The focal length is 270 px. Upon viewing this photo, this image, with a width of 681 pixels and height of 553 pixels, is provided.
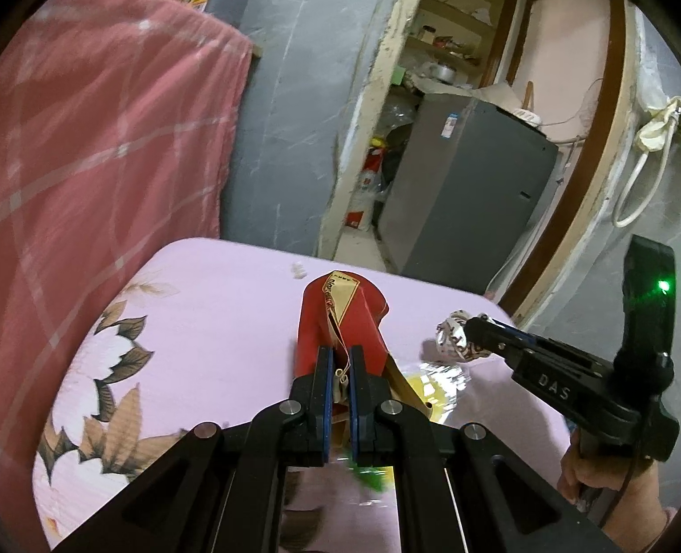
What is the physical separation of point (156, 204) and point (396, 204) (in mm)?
1133

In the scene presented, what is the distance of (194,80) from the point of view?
20.1 centimetres

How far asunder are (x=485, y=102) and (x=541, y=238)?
0.498 metres

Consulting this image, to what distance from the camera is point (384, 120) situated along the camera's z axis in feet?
4.705

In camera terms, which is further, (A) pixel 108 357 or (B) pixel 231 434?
(A) pixel 108 357

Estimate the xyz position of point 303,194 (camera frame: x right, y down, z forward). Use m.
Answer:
(-0.075, -0.168, 0.536)

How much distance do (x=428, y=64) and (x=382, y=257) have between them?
4.270 feet

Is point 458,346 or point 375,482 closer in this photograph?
point 375,482

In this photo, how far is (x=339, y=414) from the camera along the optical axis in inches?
3.91

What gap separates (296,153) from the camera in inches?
19.08

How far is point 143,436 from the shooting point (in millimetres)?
106

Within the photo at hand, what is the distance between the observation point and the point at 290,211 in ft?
1.828

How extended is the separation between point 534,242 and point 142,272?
106.3 centimetres

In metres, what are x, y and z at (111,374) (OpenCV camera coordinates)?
(-0.152, 0.064, 0.125)

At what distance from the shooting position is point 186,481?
1.62 inches

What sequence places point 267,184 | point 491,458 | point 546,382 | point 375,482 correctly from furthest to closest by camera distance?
point 267,184 > point 375,482 > point 546,382 > point 491,458

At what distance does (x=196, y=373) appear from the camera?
0.510 ft

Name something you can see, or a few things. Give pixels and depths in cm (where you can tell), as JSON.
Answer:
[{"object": "grey fridge", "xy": [464, 192], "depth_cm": 88.9}, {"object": "red checked cloth", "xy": [91, 154]}]
